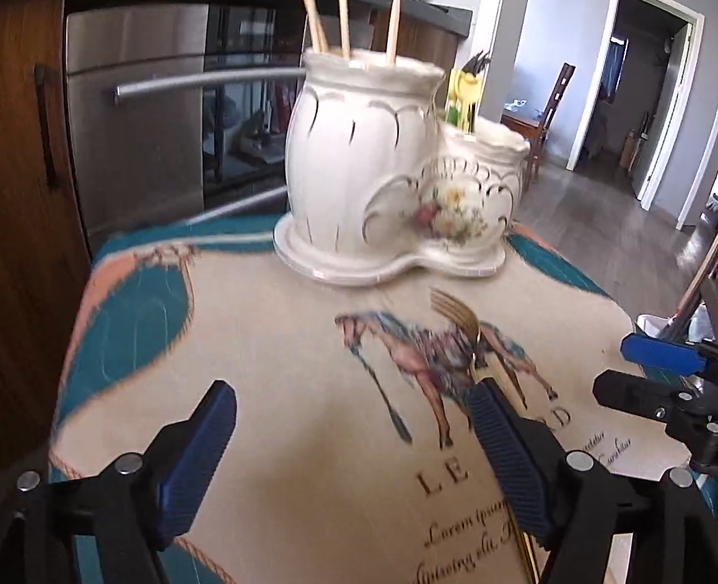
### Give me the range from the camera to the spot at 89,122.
0.345 m

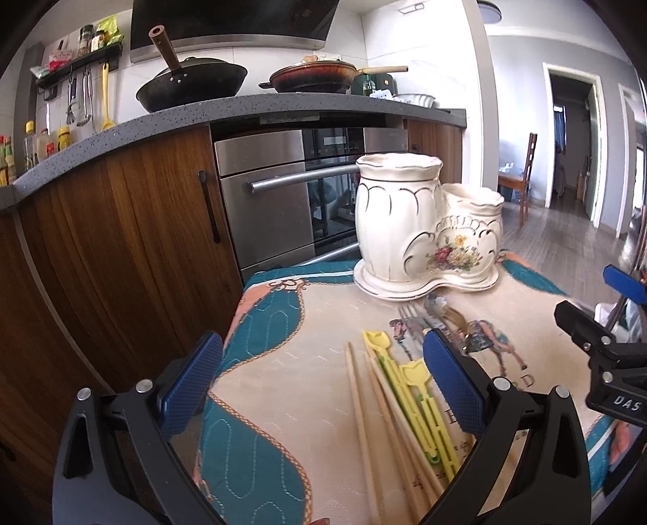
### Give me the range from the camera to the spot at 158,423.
0.052 m

